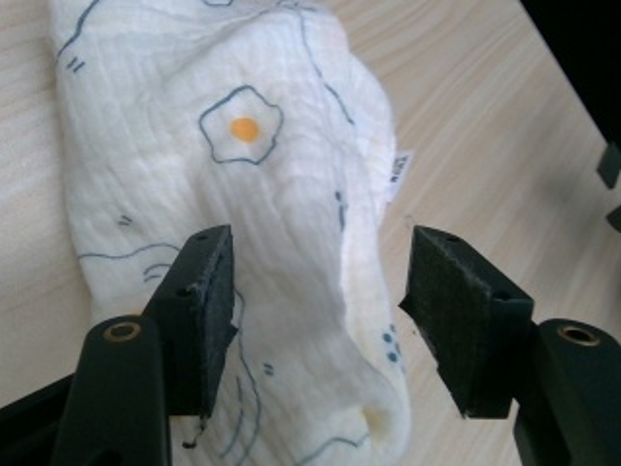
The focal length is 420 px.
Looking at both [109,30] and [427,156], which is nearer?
[109,30]

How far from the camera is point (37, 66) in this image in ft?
0.452

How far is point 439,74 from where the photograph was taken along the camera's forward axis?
0.264 m

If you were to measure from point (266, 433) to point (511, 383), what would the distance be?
0.064 m

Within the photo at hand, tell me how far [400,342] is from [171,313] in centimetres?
14.9

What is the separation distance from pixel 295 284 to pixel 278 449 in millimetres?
46

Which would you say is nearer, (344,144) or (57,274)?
(57,274)

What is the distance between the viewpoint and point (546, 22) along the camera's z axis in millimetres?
369

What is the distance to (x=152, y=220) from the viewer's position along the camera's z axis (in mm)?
119

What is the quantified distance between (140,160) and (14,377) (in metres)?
0.074

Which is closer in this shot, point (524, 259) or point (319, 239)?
point (319, 239)

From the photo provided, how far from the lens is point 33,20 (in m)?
0.140

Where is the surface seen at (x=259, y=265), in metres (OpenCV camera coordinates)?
(-0.013, 0.008, 0.102)

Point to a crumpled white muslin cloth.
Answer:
[262, 195]

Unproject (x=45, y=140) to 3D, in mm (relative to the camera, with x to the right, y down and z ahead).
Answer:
(-88, -31, 134)

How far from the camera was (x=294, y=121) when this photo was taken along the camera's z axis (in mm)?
133

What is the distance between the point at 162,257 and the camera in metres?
0.113

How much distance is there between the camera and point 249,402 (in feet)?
0.327
